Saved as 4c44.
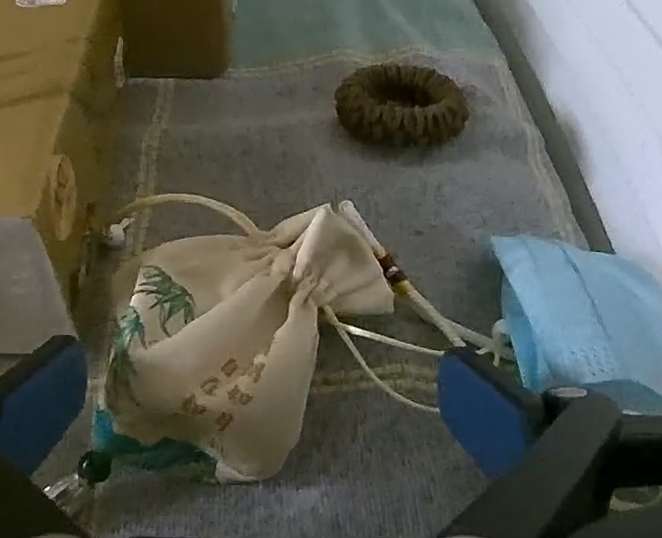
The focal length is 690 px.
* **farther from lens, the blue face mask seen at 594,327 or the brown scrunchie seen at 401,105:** the brown scrunchie
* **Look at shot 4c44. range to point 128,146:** 9.6 inches
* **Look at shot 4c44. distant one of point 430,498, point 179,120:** point 179,120
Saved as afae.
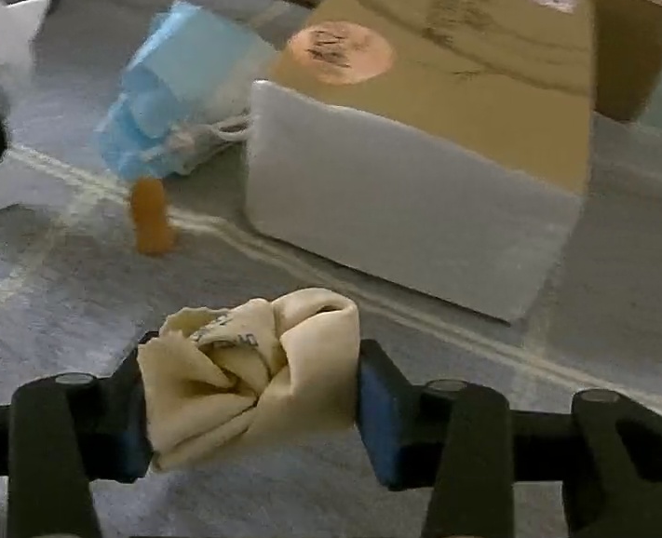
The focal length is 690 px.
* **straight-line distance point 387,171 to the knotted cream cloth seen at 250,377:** 3.2 inches
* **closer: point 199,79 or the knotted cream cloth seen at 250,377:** the knotted cream cloth seen at 250,377
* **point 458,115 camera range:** 7.1 inches
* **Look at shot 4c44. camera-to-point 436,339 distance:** 7.8 inches
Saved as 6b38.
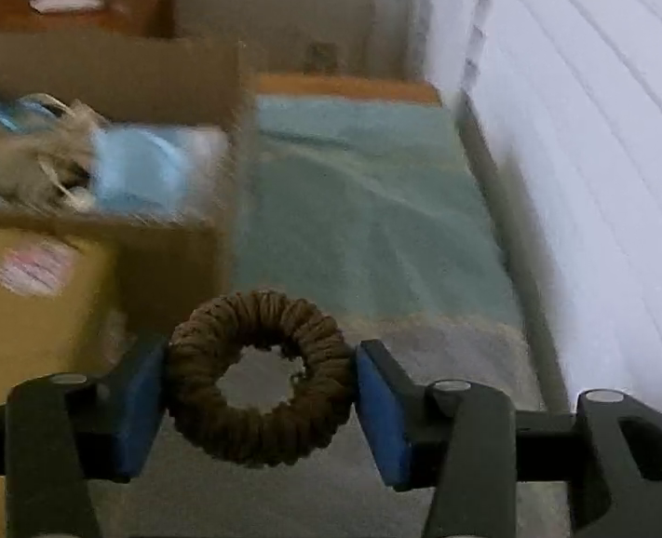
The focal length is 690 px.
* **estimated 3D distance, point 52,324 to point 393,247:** 6.6 inches
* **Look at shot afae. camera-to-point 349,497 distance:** 6.8 inches
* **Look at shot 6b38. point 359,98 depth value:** 16.8 inches
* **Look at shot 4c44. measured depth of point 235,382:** 6.0 inches
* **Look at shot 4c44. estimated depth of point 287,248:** 6.9 inches
